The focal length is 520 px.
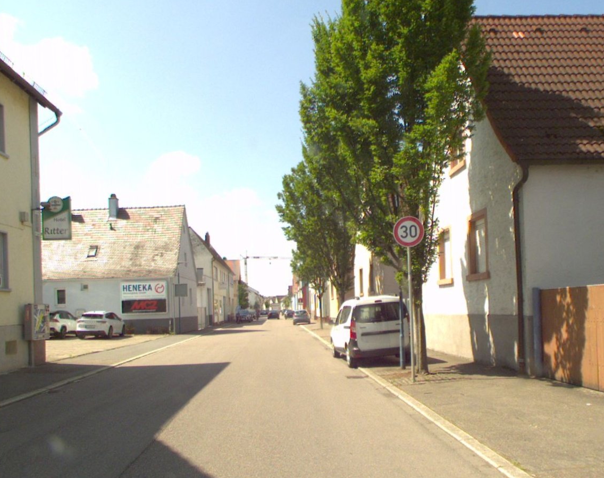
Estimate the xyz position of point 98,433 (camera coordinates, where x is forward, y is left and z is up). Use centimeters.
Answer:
(634, 263, -247)

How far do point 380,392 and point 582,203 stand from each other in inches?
217

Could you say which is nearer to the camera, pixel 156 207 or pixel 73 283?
pixel 73 283

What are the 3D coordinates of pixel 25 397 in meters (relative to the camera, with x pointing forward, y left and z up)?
(9.78, 5.48, -3.09)

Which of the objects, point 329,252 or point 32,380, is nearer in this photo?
point 32,380

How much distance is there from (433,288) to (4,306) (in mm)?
12349

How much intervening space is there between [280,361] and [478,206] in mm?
6809

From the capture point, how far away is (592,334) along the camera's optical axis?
8281 mm

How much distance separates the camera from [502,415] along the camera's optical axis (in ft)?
21.7

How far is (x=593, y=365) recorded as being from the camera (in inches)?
324

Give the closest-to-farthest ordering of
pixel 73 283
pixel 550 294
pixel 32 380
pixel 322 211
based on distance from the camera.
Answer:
1. pixel 550 294
2. pixel 32 380
3. pixel 322 211
4. pixel 73 283

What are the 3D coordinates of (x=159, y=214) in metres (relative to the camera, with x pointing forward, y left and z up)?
(38.59, 10.60, 1.67)

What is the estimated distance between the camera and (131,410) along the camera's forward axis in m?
7.90

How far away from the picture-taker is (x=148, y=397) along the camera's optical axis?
29.5ft

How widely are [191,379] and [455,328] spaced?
7.28 meters

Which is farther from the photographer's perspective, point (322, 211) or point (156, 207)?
point (156, 207)

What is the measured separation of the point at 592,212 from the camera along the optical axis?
34.4 ft

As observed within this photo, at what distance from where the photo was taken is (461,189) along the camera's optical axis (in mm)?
13827

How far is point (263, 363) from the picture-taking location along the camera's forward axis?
1428 cm

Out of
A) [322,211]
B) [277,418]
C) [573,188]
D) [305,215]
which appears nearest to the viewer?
[277,418]

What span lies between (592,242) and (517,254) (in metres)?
1.49

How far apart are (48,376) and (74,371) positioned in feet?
3.83

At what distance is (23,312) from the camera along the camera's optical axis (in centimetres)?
1458
